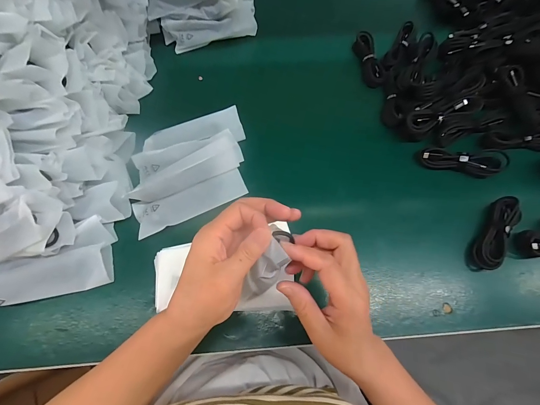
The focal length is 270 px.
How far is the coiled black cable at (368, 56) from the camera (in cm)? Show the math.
Edge pixels: (358, 32), (377, 87)
True span ≈ 10.5 cm
Span in pixels = √((377 − 358)² + (87 − 32)²) = 58 px
Depth = focal length × true span ÷ span in pixels = 270 × 10.5 ÷ 58 = 48.9 cm
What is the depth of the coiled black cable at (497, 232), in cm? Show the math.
Edge pixels: (510, 196), (479, 270)
True span ≈ 10.8 cm
Span in pixels = √((510 − 479)² + (270 − 196)²) = 80 px
Depth = focal length × true span ÷ span in pixels = 270 × 10.8 ÷ 80 = 36.5 cm
